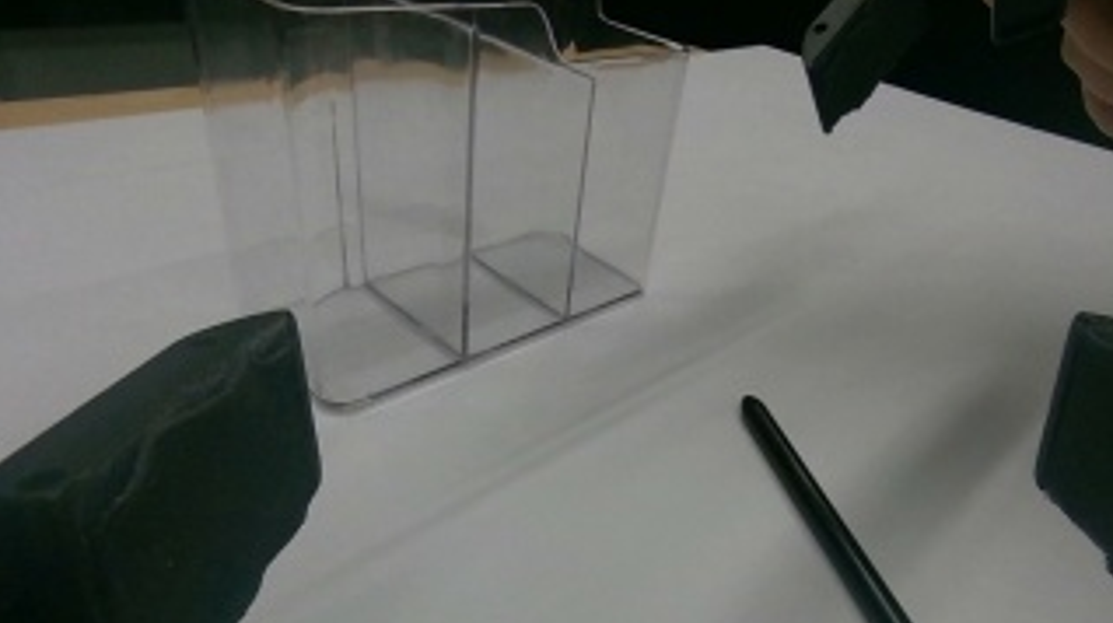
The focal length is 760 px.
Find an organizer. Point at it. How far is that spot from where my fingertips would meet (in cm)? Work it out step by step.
Where the fingertips would meet: at (695, 414), depth ≈ 11.2 cm
Organizer: at (442, 117), depth ≈ 18.0 cm
Forward = object depth - fingertip depth = 18.0 - 11.2 = 6.8 cm
Right of the fingertips ≈ -5.4 cm
Down from the fingertips ≈ -6.7 cm
Distance = √(forward² + right² + down²) = √(6.8² + (-5.4)² + (-6.7)²) = 11.0 cm
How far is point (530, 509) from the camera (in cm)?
18.4
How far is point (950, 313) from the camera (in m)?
0.304
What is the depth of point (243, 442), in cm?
7.3
